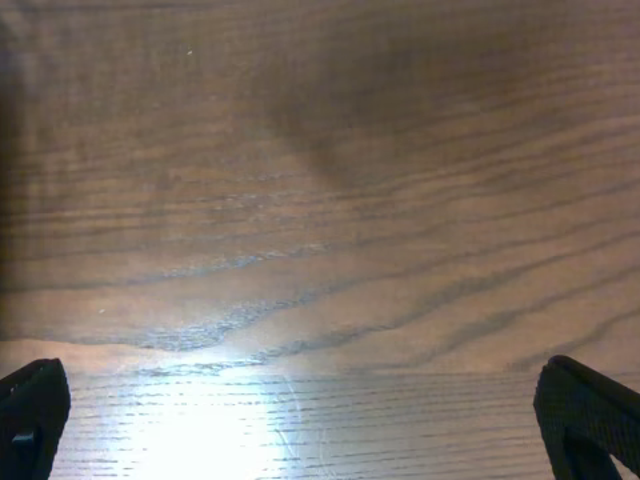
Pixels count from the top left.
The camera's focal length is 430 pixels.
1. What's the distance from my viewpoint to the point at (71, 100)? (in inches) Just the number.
8.9
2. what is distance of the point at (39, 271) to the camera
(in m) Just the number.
0.227
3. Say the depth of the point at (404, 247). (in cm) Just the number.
21.7
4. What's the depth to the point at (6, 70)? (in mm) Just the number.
227
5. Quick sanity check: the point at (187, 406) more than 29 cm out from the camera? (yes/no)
No.
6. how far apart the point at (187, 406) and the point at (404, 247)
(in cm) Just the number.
14.0
